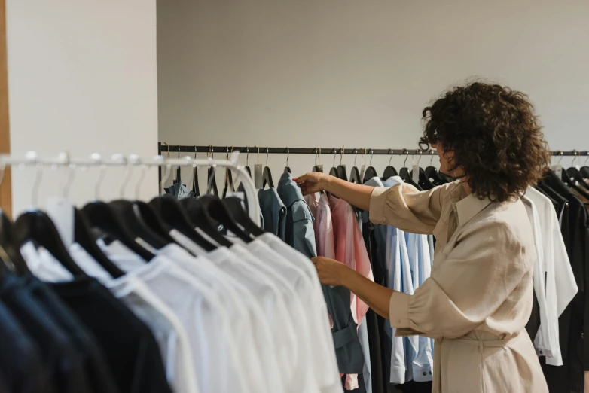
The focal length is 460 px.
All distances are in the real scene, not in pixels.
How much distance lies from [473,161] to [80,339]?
106cm

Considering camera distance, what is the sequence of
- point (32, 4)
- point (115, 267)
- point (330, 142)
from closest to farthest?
1. point (115, 267)
2. point (32, 4)
3. point (330, 142)

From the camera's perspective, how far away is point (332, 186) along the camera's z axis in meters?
1.61

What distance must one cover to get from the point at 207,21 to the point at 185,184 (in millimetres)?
873

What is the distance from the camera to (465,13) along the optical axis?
2.76 meters

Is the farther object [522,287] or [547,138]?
[547,138]

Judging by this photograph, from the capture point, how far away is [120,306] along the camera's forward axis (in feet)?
1.75

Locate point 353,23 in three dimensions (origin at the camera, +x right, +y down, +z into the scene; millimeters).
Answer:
(339, -991, 2613)

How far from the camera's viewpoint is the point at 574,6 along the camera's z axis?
2859 mm

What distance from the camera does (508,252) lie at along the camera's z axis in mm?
1187

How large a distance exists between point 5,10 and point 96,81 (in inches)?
10.5

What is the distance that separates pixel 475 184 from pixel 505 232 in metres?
0.15

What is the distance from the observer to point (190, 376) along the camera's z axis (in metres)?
0.55

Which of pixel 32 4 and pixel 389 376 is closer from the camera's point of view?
pixel 32 4

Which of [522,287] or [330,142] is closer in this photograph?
[522,287]

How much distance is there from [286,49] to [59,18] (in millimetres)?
1463

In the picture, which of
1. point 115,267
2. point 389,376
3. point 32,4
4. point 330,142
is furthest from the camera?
point 330,142

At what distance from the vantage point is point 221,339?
1.98 ft

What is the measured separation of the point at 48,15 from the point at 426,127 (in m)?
1.12

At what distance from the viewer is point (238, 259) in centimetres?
74

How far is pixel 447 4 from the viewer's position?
107 inches

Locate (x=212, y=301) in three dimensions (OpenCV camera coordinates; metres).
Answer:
(-0.11, 0.14, 0.60)

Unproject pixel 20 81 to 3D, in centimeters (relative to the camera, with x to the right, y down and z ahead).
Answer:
(-72, -30, 120)
